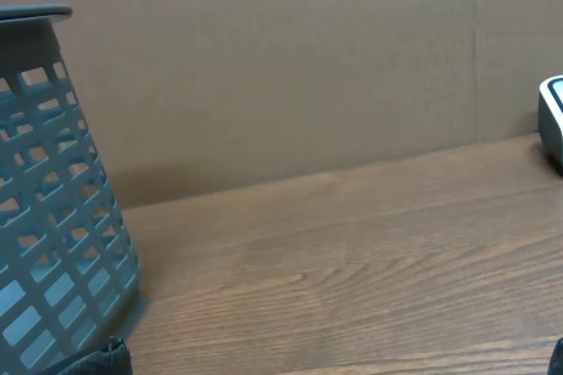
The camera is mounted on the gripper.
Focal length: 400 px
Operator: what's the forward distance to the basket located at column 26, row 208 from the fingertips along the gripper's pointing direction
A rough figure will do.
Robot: 18 cm
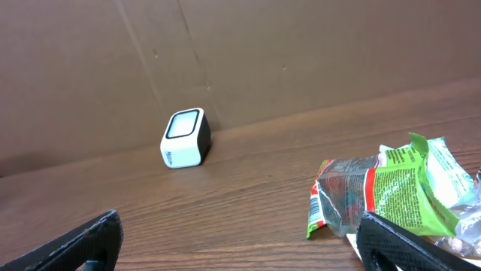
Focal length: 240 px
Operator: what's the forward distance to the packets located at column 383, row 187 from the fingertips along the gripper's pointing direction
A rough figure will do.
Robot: 13 cm
